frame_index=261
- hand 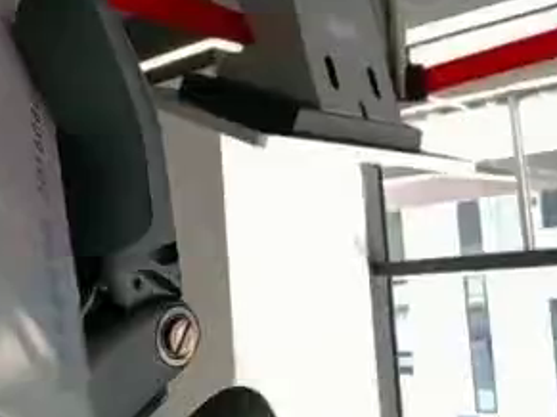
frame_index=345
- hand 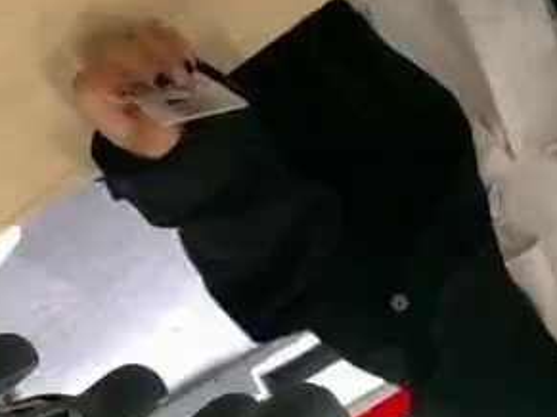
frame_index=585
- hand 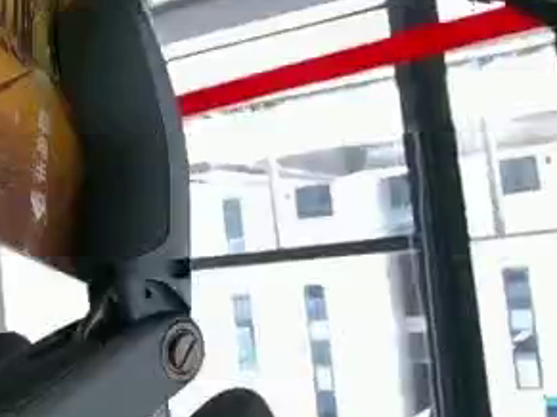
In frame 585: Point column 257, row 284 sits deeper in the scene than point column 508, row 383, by 0.76m.
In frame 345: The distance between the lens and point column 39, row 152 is 0.62m.
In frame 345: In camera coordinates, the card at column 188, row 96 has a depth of 0.56m.
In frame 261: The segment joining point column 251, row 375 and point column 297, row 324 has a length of 0.43m.
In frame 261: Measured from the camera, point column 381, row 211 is 4.53m away.
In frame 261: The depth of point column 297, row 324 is 3.76m.
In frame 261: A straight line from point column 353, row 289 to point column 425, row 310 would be 0.41m long.
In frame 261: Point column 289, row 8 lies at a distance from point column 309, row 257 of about 2.81m.
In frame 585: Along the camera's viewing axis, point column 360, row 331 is 4.10m out.
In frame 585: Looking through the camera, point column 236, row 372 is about 4.33m away.
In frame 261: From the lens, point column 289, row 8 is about 1.18m away.
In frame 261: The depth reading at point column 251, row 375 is 3.41m.
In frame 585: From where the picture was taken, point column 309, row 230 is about 4.24m away.
